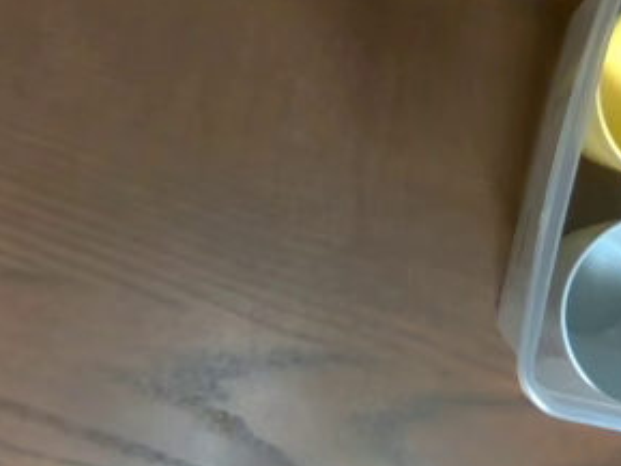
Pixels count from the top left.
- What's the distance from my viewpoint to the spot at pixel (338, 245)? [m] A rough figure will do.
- roughly 0.34 meters
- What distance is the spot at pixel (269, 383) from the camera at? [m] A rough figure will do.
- roughly 0.34 meters
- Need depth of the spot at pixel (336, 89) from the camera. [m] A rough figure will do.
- roughly 0.33 meters
